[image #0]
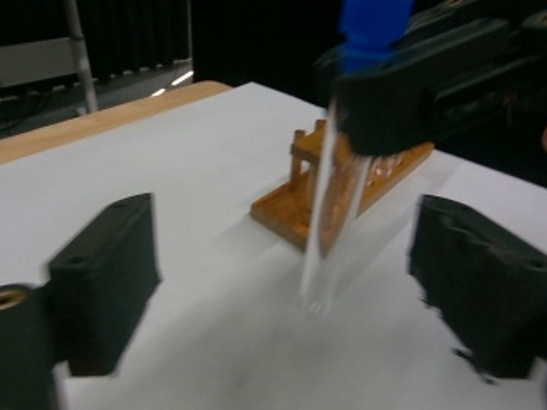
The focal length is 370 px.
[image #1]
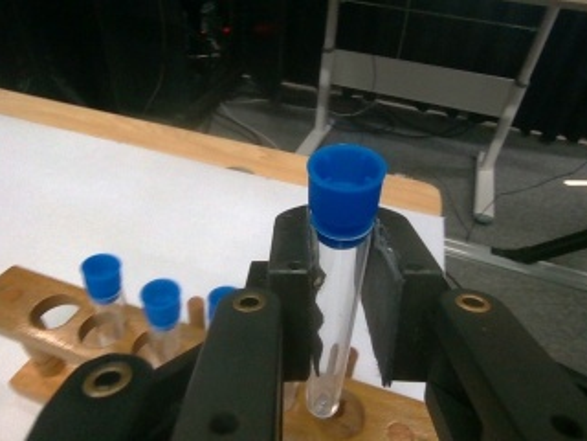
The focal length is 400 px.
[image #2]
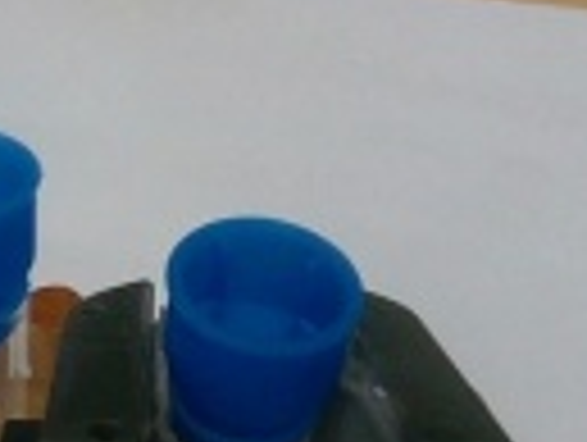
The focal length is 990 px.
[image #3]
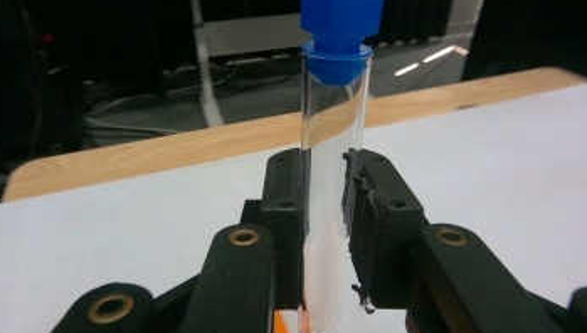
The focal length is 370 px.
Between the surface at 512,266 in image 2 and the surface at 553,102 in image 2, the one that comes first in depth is the surface at 512,266 in image 2.
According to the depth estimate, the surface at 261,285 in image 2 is 9 centimetres from the camera.
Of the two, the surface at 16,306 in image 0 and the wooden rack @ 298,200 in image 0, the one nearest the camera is the surface at 16,306 in image 0.
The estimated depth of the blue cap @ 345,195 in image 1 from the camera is 7 centimetres.
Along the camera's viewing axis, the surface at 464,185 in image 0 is 40 centimetres out.
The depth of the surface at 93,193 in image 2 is 28 centimetres.
